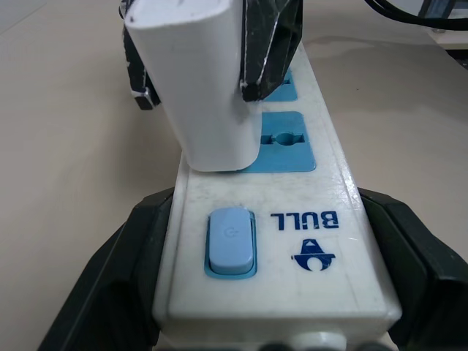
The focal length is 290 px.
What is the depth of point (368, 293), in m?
0.066
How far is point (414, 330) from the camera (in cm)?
6.2
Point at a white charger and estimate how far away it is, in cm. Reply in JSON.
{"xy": [197, 88], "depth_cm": 6.4}
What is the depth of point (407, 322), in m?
0.063
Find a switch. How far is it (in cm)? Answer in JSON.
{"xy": [229, 242], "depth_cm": 7.2}
